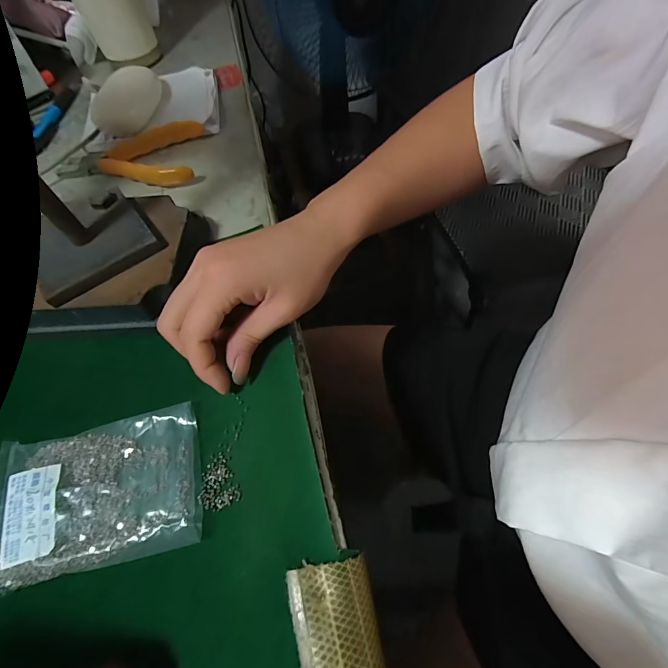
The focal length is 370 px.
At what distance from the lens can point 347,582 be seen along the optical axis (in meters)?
0.188

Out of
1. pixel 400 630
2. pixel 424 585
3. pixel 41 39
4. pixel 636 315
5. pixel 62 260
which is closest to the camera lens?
pixel 636 315

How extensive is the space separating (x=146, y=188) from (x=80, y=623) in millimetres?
335

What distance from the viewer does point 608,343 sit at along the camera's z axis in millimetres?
157

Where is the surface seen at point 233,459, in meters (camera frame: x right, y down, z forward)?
(-0.061, 0.076, 0.223)

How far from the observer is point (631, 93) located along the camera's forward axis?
0.192 metres

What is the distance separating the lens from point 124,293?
24.8 cm

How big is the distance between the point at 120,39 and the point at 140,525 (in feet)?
1.747

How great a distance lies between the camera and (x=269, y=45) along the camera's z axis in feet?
1.848

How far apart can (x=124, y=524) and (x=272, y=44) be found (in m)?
0.654

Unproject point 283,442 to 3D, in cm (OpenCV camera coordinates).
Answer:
(-3.1, 6.6, 22.2)

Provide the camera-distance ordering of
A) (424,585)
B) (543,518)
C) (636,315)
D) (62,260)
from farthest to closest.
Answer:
(424,585) > (62,260) > (543,518) > (636,315)

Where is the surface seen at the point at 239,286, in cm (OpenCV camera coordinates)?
(-5.3, -2.7, 20.7)

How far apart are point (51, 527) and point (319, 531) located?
0.144m

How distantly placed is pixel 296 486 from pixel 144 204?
0.804 feet

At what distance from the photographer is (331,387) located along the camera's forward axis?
1.660 ft

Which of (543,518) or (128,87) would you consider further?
(128,87)

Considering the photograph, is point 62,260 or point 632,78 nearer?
point 632,78

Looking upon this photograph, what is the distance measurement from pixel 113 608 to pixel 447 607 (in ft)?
0.965

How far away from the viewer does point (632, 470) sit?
0.145 m

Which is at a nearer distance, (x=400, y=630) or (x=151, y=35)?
(x=400, y=630)

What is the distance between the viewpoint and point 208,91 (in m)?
0.400

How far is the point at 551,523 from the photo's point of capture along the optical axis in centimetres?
17.2
